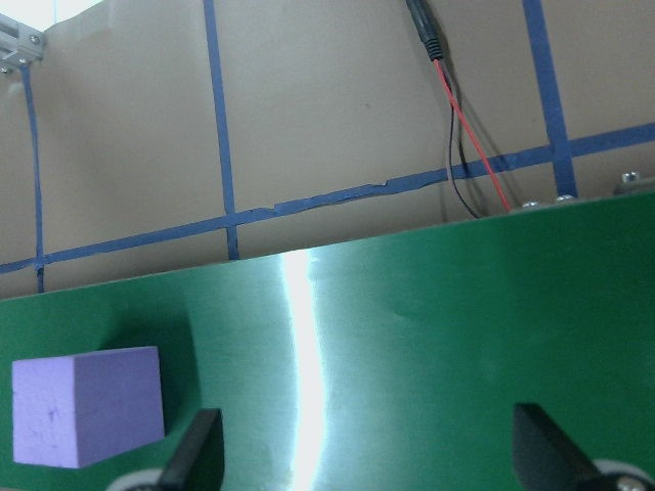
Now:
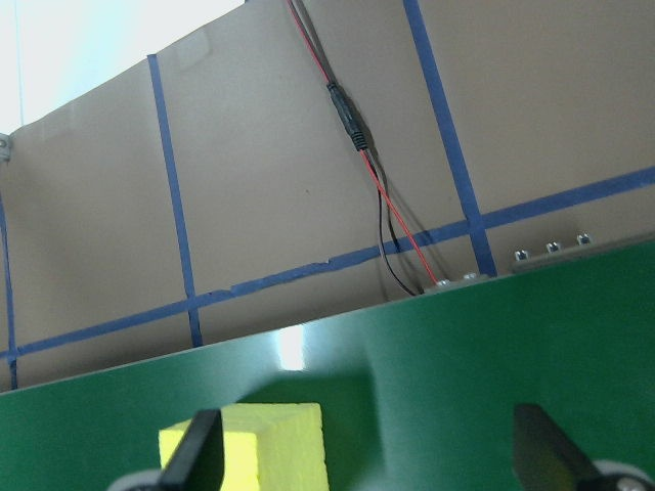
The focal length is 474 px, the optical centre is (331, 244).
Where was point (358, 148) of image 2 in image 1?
[432, 58]
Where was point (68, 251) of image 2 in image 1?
[100, 158]
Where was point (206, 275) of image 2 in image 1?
[247, 192]
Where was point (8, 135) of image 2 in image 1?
[42, 32]
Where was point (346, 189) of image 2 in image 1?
[413, 105]
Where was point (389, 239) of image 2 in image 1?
[458, 163]
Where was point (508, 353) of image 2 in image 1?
[603, 285]
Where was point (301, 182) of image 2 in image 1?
[361, 95]
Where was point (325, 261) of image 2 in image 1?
[382, 183]
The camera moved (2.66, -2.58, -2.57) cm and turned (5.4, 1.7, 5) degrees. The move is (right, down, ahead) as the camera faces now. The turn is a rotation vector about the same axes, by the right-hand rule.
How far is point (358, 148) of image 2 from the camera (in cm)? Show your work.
In image 1: (432, 58)
Lens distortion: small
Corrected for the turn = (432, 58) rotated by (-5.4, -1.7, -5) degrees = (400, 102)
Shift in y = 102 - 148 = -46 px
Pixels from centre = 102 - 244 = -142 px
Depth = (focal length · move down - pixels from centre · move ahead) / shift = (474 · (-2.58) - (-142) · (-2.57)) / (-46) = (-1222.92 - 364.94) / (-46) = -1587.86 / (-46) = 34.5 cm
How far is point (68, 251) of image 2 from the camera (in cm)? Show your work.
In image 1: (100, 158)
Lens distortion: small
Corrected for the turn = (100, 158) rotated by (-5.4, -1.7, -5) degrees = (80, 224)
Shift in y = 224 - 251 = -27 px
Pixels from centre = 224 - 244 = -20 px
Depth = (focal length · move down - pixels from centre · move ahead) / shift = (474 · (-2.58) - (-20) · (-2.57)) / (-27) = (-1222.92 - 51.4) / (-27) = -1274.32 / (-27) = 47.2 cm
